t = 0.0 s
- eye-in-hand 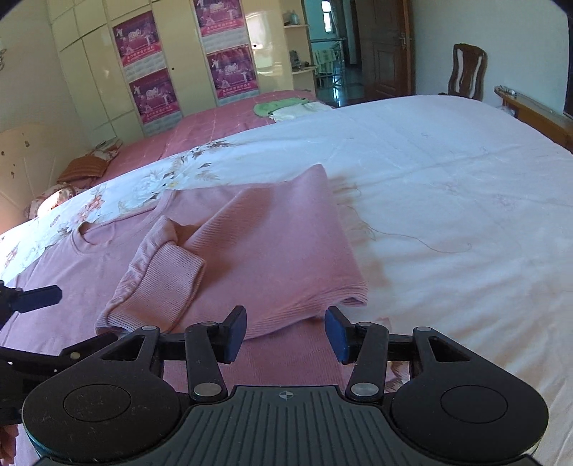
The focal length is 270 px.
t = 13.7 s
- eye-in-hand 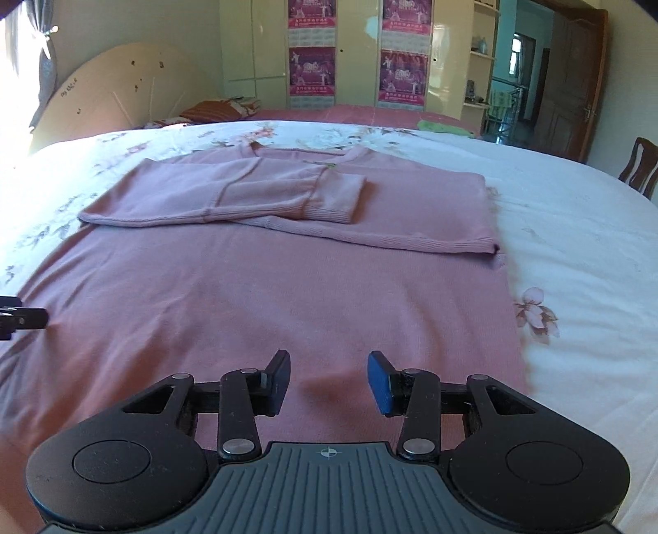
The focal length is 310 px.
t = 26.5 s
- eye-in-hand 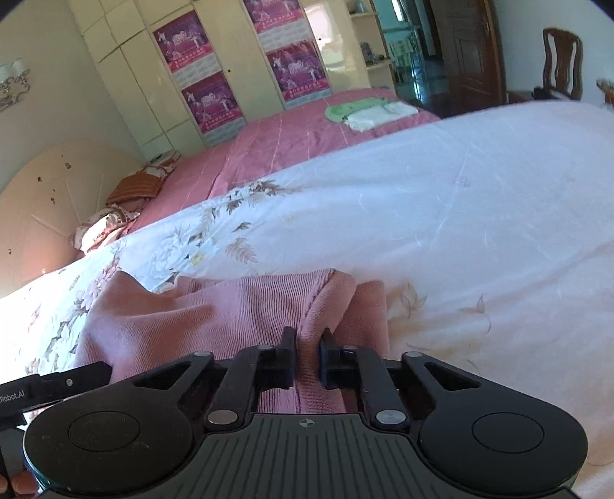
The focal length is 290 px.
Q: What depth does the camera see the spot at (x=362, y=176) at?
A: ~30.2 centimeters.
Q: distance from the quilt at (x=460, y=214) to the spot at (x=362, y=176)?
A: ~12.3 centimeters.
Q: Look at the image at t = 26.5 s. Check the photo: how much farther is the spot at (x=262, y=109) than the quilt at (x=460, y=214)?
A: ~189.6 centimeters.
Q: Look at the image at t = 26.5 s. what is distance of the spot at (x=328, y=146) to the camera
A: ~100.8 centimeters.
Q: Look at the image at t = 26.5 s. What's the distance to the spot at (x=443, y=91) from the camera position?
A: ~274.7 centimeters.
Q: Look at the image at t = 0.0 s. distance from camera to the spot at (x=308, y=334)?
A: ~18.5 centimeters.
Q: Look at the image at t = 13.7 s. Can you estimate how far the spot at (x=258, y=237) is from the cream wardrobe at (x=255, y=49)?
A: ~266.5 centimeters.
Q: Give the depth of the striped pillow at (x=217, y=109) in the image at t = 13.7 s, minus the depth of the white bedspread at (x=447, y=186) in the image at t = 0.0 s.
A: 135.5 centimeters.
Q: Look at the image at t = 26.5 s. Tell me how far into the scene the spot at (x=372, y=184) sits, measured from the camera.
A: ~28.5 centimeters.
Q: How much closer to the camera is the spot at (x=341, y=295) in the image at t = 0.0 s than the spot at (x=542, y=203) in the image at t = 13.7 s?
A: 16.8 centimeters.
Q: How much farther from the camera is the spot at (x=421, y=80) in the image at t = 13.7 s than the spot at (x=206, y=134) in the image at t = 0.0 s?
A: 75.4 centimeters.
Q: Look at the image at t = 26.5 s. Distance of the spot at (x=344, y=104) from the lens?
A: ~131.1 centimeters.
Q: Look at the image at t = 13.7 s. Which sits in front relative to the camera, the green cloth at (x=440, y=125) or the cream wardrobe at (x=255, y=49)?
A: The green cloth.
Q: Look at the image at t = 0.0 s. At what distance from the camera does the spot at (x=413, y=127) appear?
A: ~39.9 centimeters.
